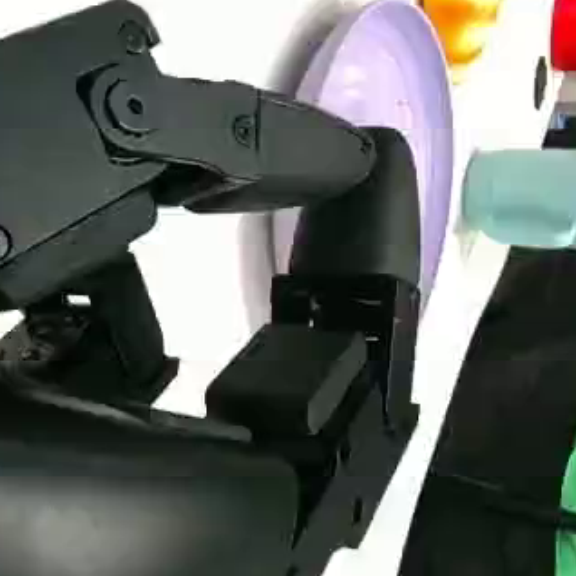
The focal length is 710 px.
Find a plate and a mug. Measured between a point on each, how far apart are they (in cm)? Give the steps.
Plate: at (408, 75), depth ≈ 40.1 cm
Mug: at (535, 198), depth ≈ 53.4 cm
Offset across the image ≈ 12.4 cm
Depth offset = 53.4 - 40.1 = 13.3 cm
Distance = √(offset across the image² + depth offset²) = √(12.4² + 13.3²) = 18.2 cm
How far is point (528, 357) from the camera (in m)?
0.971
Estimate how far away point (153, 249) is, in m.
0.263
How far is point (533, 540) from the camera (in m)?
0.872
